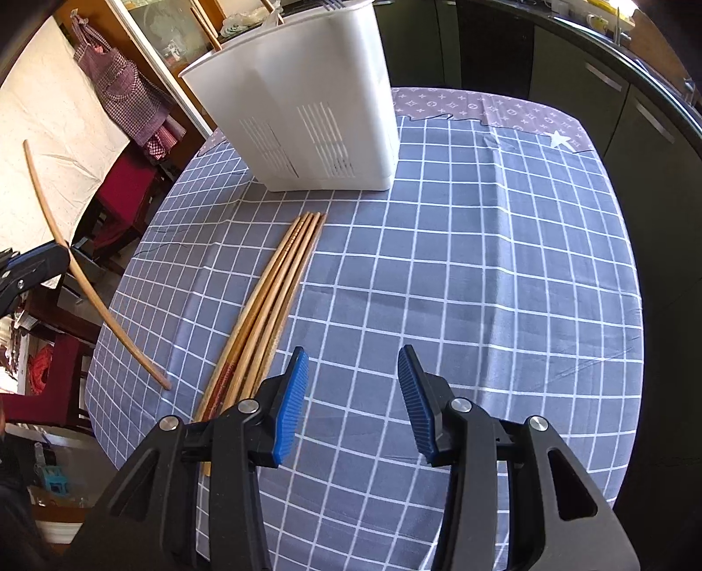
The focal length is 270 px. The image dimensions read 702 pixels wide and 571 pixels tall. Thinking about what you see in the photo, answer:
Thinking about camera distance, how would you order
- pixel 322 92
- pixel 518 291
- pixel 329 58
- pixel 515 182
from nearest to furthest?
pixel 329 58, pixel 322 92, pixel 518 291, pixel 515 182

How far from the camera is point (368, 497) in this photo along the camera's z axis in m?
0.134

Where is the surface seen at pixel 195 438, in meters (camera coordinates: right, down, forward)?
(-0.046, 0.045, 0.063)

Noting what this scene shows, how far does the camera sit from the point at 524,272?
164 mm

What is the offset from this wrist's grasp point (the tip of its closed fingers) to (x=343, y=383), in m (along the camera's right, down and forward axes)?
(-0.004, 0.024, 0.040)

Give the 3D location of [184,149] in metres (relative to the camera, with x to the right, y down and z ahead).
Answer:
(-0.825, -0.709, 1.042)

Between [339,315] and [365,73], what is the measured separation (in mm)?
159

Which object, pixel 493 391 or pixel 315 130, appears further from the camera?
pixel 315 130

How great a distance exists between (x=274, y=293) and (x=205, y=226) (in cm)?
14.5

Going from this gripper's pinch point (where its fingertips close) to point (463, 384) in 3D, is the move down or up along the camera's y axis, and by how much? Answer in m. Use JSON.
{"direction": "down", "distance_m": 0.021}

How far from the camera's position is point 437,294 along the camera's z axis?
176 mm

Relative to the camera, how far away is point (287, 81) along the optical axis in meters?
0.129

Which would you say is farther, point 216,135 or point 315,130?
point 216,135

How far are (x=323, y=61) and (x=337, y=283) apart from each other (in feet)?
0.496

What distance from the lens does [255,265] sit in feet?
0.741

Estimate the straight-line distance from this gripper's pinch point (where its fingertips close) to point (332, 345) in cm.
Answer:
5.3

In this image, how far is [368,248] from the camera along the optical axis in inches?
8.00

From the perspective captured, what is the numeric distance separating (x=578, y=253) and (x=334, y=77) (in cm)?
21.6

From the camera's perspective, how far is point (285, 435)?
0.243ft

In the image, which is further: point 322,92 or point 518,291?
point 518,291

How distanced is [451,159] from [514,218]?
0.278 ft

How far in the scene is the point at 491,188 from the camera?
19.6 centimetres

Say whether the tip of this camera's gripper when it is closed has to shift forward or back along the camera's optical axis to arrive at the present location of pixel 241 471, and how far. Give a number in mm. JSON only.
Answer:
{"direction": "back", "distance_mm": 78}

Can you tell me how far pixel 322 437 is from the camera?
0.516ft

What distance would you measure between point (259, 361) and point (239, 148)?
179 millimetres

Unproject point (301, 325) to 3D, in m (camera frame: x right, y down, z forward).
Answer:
(-0.034, 0.025, 0.192)

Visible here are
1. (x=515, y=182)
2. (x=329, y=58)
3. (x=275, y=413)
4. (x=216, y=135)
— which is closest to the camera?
(x=275, y=413)
